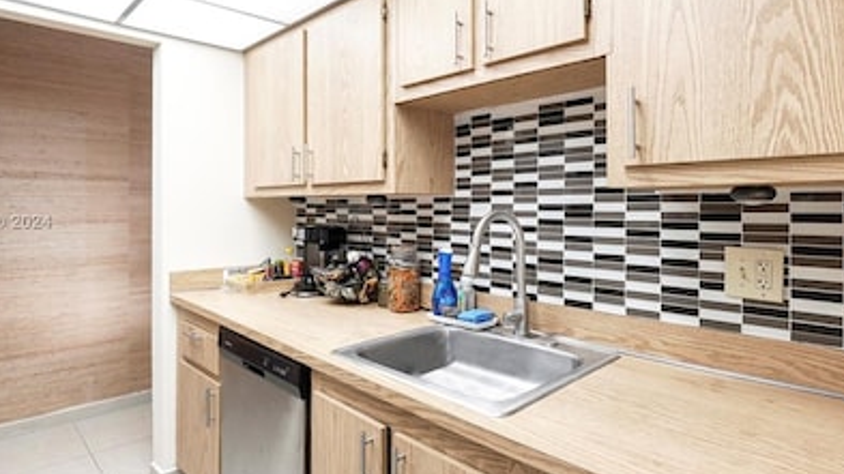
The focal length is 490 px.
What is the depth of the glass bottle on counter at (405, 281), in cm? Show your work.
Opposite edges: (403, 248), (403, 313)
True size ≈ 24.7 cm
Apparent size = 313 - 248 = 65 px
Depth = focal length * true size / apparent size = 490 * 24.7 / 65 = 186.2 cm
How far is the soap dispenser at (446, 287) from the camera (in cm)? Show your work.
Opposite edges: (444, 250), (444, 317)
True size ≈ 23.6 cm
Apparent size = 317 - 250 = 67 px
Depth = focal length * true size / apparent size = 490 * 23.6 / 67 = 172.6 cm
